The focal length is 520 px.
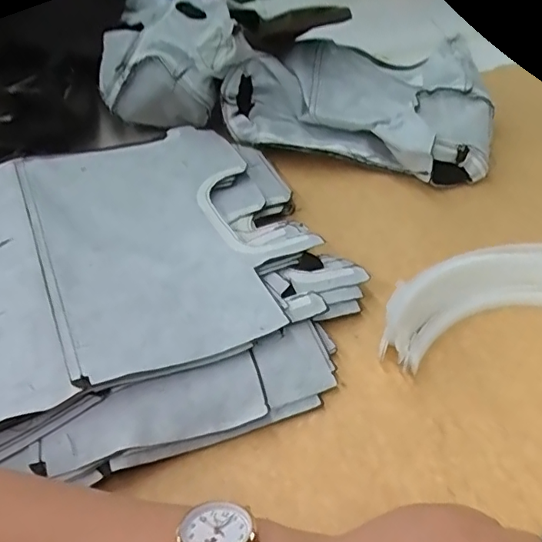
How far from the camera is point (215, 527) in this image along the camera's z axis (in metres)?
0.193

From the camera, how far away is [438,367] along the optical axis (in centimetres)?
33.4

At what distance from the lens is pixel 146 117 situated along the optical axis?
605 millimetres

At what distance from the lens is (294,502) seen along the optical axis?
10.90 inches

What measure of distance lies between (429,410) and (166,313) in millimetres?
174

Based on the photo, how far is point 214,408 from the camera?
0.302 m

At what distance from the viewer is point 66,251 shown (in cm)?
39.3

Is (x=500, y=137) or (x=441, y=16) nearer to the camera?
(x=500, y=137)

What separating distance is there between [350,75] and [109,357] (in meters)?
0.408

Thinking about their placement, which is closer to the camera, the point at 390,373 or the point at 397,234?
the point at 390,373

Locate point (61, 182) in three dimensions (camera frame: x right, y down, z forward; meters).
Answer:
(-0.188, -0.079, 0.465)

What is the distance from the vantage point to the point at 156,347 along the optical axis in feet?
1.043

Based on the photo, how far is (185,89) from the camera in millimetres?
524

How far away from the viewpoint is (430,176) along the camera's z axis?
18.47 inches

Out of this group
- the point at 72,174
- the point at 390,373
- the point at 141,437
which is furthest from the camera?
the point at 72,174

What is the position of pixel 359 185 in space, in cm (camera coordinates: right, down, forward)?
(8.7, -8.4, 50.9)

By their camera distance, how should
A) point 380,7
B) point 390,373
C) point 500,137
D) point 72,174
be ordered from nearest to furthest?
point 390,373 → point 72,174 → point 500,137 → point 380,7

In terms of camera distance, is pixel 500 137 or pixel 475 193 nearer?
pixel 475 193

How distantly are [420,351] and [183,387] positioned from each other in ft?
0.497

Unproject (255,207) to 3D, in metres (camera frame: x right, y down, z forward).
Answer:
(-0.013, -0.056, 0.452)

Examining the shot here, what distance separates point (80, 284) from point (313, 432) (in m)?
0.188

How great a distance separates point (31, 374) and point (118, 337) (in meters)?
0.054

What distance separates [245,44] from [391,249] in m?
0.251
